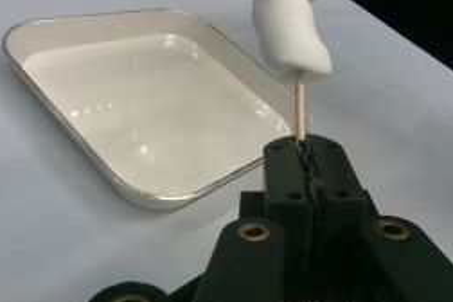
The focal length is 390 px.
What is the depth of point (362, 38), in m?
0.464
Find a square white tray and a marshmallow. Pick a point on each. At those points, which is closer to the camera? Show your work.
Square white tray: at (171, 106), depth ≈ 24.9 cm
Marshmallow: at (292, 47), depth ≈ 12.0 cm
Comparison: 12.0 < 24.9
Answer: marshmallow
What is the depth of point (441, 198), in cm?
29.6
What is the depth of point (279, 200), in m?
0.081
